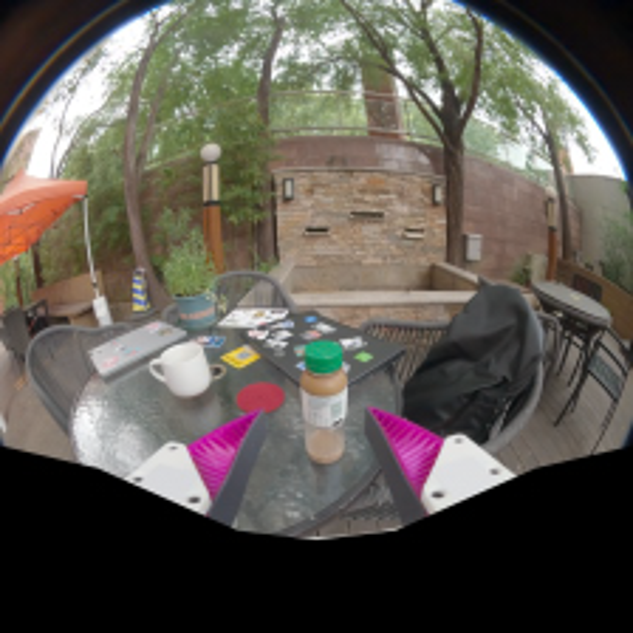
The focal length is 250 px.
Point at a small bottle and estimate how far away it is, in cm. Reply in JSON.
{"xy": [323, 380], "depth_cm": 24.8}
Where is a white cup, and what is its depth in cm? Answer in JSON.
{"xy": [185, 371], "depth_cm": 38.3}
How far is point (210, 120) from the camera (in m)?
2.325
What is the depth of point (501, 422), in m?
0.337
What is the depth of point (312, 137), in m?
3.029
